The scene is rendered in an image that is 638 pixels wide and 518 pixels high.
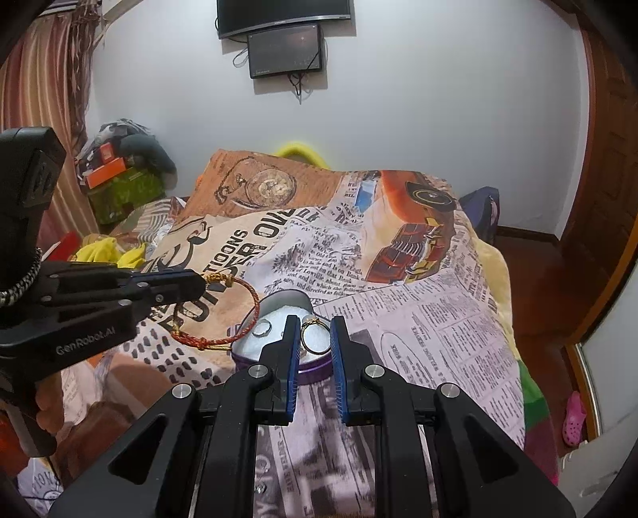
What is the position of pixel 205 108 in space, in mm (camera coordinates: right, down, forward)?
(-653, -959, 1205)

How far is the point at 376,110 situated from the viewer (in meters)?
1.102

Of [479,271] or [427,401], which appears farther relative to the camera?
[479,271]

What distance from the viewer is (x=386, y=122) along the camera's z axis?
1.132 meters

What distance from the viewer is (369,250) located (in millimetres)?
355

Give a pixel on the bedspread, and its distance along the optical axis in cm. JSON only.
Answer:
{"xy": [439, 331], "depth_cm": 22.8}

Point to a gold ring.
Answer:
(313, 339)

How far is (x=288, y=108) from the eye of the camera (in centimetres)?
117.2

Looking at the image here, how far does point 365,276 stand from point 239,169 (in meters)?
0.481

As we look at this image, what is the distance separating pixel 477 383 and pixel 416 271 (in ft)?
0.636

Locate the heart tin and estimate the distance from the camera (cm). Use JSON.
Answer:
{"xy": [315, 369], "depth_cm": 19.4}

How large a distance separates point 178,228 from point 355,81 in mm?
1132

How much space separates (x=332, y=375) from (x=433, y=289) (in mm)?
170

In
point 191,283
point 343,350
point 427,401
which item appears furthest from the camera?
point 191,283

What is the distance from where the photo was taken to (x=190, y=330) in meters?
0.243

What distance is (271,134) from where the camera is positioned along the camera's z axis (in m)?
1.280

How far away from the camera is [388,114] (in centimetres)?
110.2

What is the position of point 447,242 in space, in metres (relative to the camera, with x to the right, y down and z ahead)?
(0.248, -0.039, 0.396)

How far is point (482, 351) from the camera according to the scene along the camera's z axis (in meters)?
0.199

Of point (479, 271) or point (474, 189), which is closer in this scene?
point (479, 271)
